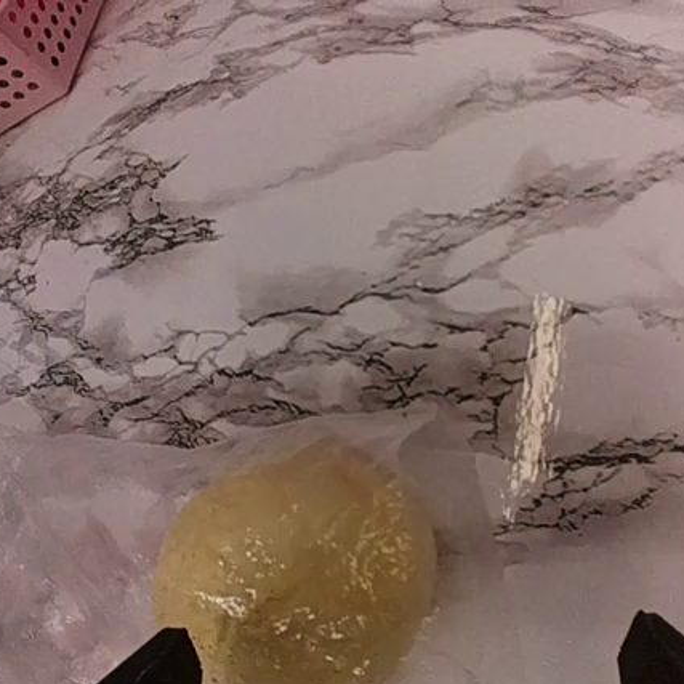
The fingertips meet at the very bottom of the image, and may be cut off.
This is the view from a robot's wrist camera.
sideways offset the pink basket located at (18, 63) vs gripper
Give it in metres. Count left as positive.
+0.240
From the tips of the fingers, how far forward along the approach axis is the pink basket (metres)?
0.249
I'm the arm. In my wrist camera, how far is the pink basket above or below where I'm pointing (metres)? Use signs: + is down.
-0.154
